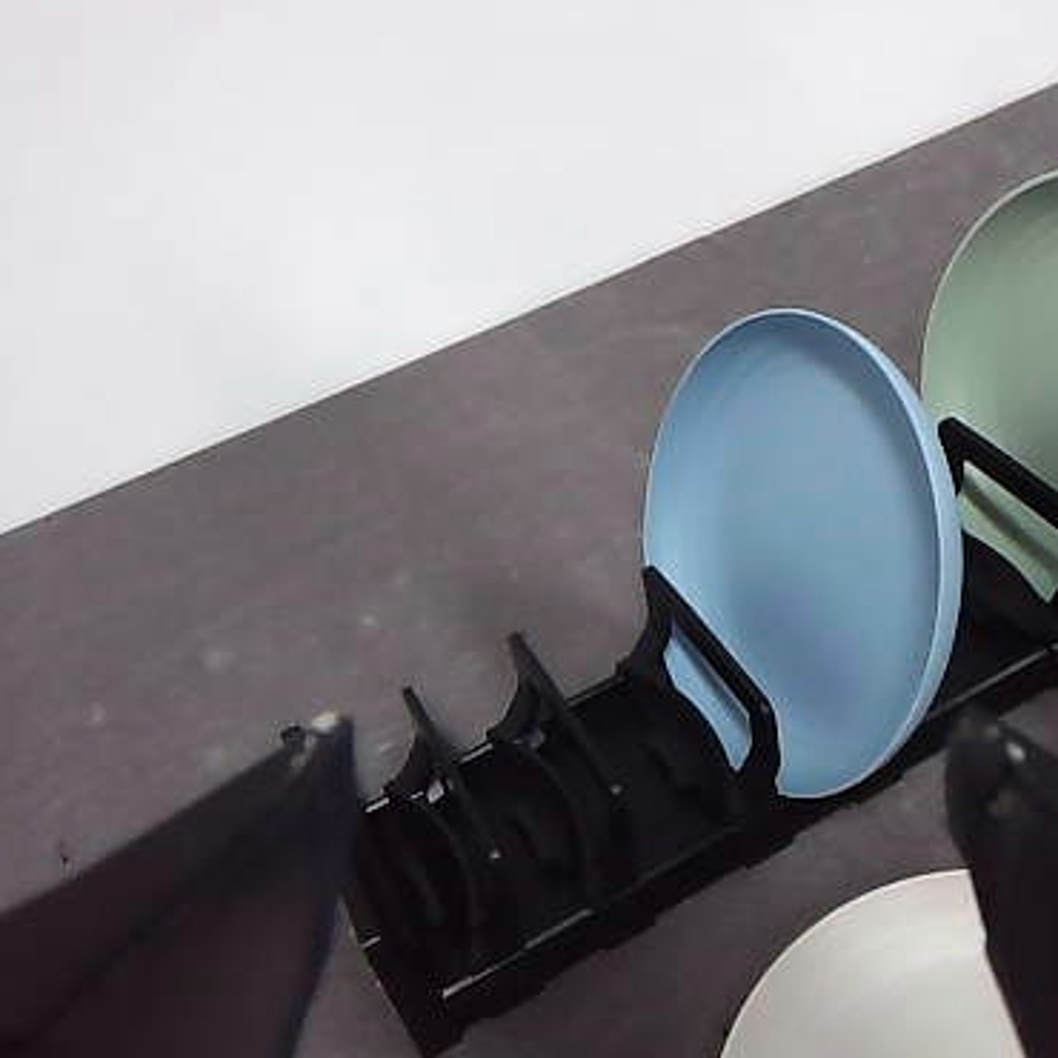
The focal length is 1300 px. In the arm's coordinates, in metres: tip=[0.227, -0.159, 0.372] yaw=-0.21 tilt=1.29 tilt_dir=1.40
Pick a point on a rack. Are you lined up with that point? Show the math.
Rack: pixel (579, 807)
Spot straight below the gripper: below the picture
Offset right in the picture ≈ -0.083 m
Offset up in the picture ≈ 0.277 m
Picture right, in the arm's axes = (cos(yaw), sin(yaw)) = (cos(-0.21), sin(-0.21)) = (0.978, -0.208)
Picture up, in the arm's axes = (-sin(yaw), cos(yaw)) = (0.208, 0.978)
Move = offset right · picture right + offset up · picture up = -0.083 · (0.978, -0.208) + 0.277 · (0.208, 0.978) = (-0.024, 0.288) m
New position = tip + move = (0.227, -0.159) + (-0.024, 0.288) = (0.203, 0.129) m
Distance to move = √((-0.024)² + 0.288²) = 0.289 m
Lined up (within 0.02 m)? 0.289 ≥ 0.02, so no
